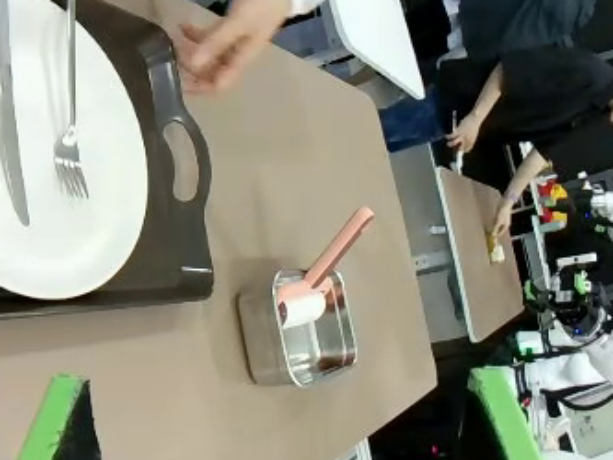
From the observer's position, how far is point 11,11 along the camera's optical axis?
1.576 ft

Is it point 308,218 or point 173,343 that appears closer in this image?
point 173,343

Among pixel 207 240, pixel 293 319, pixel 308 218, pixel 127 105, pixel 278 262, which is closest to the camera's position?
pixel 127 105

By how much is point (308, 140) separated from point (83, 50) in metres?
0.49

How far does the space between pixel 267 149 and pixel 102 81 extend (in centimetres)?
33.1

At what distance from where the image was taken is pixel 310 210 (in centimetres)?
93.9

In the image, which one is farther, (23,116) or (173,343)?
(173,343)

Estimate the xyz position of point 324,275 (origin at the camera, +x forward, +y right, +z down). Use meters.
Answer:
(0.751, 0.021, 0.051)

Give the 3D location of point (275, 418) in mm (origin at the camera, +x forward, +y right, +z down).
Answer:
(724, -33, 210)

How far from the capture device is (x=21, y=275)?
44.0 cm

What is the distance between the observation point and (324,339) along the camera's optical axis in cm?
84.2

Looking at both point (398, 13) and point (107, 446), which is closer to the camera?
point (107, 446)

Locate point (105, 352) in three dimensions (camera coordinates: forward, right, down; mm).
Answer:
(525, -163, 101)

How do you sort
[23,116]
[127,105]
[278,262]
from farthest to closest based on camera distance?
[278,262], [127,105], [23,116]

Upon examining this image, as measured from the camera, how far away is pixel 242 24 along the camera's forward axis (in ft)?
2.08

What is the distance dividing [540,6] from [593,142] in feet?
5.56

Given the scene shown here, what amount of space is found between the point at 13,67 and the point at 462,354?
6.882 feet

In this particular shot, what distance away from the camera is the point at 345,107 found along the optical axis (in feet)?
3.84

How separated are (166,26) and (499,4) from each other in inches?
99.12

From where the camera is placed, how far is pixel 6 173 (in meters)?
0.46

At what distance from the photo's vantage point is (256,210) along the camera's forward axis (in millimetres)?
802

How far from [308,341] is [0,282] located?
1.560ft

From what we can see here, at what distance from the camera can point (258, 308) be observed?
690mm
